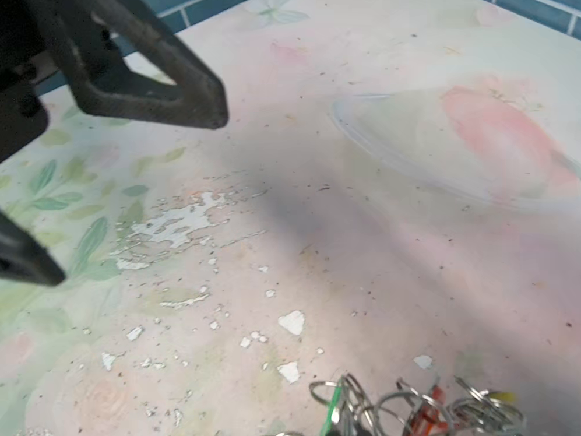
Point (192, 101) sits 0.126 m from the camera.
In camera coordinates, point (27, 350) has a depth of 0.342 m.
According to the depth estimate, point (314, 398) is 0.266 m from the camera.
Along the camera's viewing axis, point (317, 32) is 0.553 m out.
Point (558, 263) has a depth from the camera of 0.282 m.
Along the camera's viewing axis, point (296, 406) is 0.266 m out.
